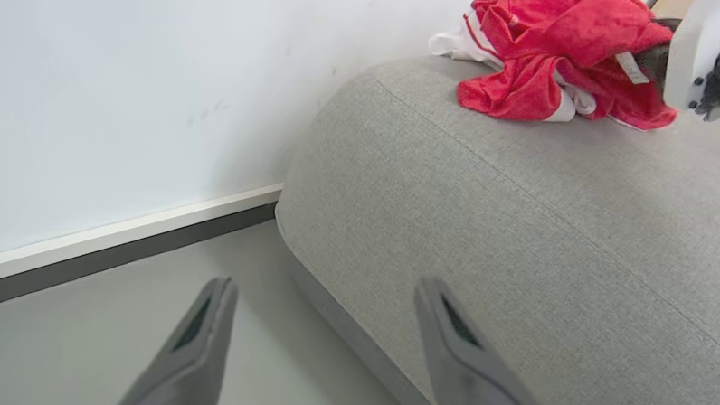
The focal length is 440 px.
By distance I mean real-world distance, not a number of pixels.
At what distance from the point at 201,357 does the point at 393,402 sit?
53.0 cm

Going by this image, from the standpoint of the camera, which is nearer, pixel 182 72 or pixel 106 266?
pixel 182 72

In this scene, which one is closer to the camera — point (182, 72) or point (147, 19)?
point (147, 19)

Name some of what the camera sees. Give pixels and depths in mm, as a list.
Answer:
- clothing [549,37]: 425 mm
- wall [7,45]: 328 mm

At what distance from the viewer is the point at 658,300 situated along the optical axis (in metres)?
0.336

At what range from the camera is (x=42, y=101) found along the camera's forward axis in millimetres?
372

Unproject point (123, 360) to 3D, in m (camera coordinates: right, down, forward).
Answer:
(-0.264, 0.176, 0.455)

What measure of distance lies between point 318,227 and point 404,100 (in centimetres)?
16.3

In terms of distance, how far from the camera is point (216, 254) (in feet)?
2.073

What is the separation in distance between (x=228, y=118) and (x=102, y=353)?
313 mm

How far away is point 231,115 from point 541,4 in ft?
1.155

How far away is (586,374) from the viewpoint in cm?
34.4

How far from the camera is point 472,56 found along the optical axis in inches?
19.01

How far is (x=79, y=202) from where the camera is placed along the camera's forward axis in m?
0.455

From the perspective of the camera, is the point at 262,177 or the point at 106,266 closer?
the point at 106,266

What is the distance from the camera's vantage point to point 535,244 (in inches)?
14.54

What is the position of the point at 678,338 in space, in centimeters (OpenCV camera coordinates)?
(22.8, 9.8, 32.4)

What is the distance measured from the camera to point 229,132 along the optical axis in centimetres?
56.1
